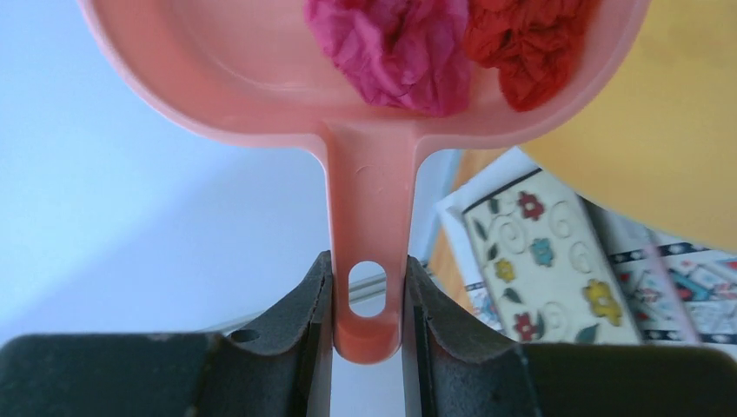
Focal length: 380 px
Query: Does the handle at (369, 168) fit in 4cm of space side to side?
Result: Yes
Query: Estimate, in the real 3D scene, the distance from the handle at (369, 168) to the pink dustpan at (221, 60). In centimeters, please.
Result: 5.8
